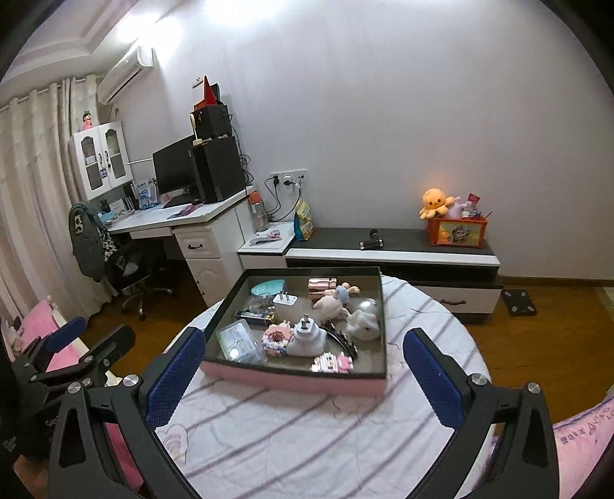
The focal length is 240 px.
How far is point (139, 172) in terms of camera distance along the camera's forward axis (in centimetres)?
182.2

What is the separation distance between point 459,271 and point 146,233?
1.894 metres

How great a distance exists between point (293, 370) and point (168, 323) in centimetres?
163.0

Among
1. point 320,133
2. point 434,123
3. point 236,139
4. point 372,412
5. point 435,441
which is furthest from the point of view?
point 236,139

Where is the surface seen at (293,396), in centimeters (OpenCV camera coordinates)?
(-1.2, 18.5, 29.3)

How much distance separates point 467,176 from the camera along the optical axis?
1064 millimetres

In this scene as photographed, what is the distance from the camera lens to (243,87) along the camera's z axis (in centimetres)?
117.4

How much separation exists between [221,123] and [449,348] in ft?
4.913

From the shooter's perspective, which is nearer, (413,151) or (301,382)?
(301,382)

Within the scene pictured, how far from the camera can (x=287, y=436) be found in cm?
24.0

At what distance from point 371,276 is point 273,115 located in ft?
4.142

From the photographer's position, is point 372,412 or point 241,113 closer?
point 372,412

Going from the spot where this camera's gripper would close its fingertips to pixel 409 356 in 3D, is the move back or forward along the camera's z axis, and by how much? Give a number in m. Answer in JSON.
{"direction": "back", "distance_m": 0.032}

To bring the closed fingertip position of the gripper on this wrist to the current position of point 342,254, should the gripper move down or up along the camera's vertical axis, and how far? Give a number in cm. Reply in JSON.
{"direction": "up", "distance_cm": 8.2}

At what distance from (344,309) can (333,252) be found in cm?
85.2

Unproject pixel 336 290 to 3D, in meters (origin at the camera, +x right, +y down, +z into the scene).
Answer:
(0.059, 0.047, 0.408)

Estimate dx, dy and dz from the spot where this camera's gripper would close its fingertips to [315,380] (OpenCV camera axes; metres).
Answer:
(0.014, 0.108, 0.137)

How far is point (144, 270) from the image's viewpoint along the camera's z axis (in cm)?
158.8

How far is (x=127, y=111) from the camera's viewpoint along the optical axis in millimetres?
1474

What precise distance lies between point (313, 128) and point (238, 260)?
90.6cm

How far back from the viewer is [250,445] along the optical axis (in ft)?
0.753

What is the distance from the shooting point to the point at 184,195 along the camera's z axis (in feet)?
5.372

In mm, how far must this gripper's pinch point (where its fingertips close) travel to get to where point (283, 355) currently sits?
248

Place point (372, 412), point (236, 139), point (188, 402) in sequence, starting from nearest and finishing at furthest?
point (372, 412)
point (188, 402)
point (236, 139)

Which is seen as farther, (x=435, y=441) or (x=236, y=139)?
(x=236, y=139)

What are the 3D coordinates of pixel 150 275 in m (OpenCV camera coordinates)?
(-1.221, 0.101, 1.622)

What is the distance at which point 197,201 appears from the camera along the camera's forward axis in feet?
4.633
